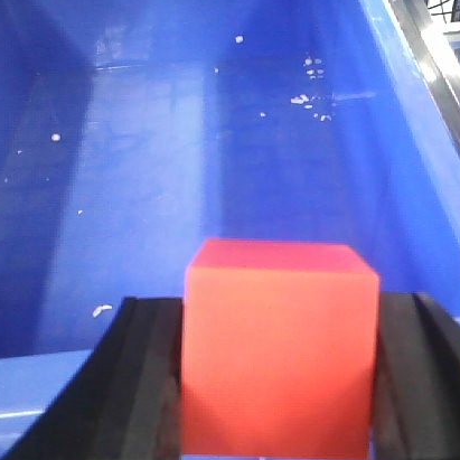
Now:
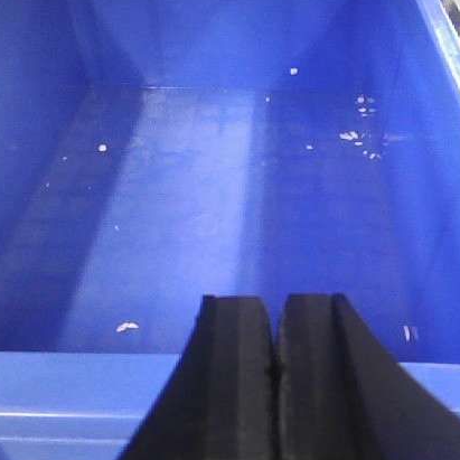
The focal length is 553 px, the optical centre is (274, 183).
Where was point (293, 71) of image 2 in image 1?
[239, 39]
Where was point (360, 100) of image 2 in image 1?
[308, 62]
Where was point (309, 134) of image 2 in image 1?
[261, 102]
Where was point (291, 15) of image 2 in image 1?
out of view
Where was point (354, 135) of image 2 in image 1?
[304, 99]
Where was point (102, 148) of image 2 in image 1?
[55, 137]
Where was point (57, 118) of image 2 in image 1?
[6, 112]
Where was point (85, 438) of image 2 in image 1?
hidden
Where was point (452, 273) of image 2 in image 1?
[395, 230]
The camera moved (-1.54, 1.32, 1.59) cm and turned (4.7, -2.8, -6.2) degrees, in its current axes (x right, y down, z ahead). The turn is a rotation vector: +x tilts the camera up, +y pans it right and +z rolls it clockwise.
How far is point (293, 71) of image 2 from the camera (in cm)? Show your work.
Same point in image 1: (239, 39)
Lens distortion: small
Corrected for the turn = (239, 39) rotated by (-4.7, 2.8, 6.2) degrees = (279, 85)
Shift in x = 279 - 293 = -14 px
Pixels from centre = 279 - 274 = 5 px
Depth = (focal length * move right - pixels from centre * move ahead) / shift = (553 * (-1.54) - 5 * 1.59) / (-14) = (-851.62 - 7.95) / (-14) = -859.57 / (-14) = 61.4 cm
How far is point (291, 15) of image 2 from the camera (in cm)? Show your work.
Same point in image 1: out of view, so can't triangulate
Depth ~ 57.3 cm
